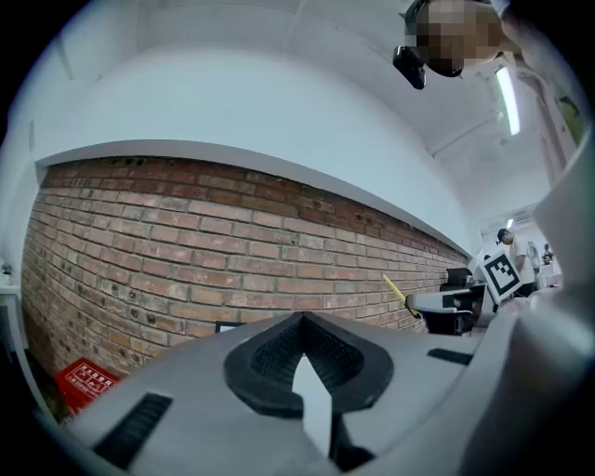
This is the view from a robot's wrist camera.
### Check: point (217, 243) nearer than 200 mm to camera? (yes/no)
no

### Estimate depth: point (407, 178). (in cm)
75.5 cm

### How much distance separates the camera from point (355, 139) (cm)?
61.9 cm

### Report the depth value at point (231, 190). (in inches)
19.1 in

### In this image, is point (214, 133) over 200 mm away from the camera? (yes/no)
yes

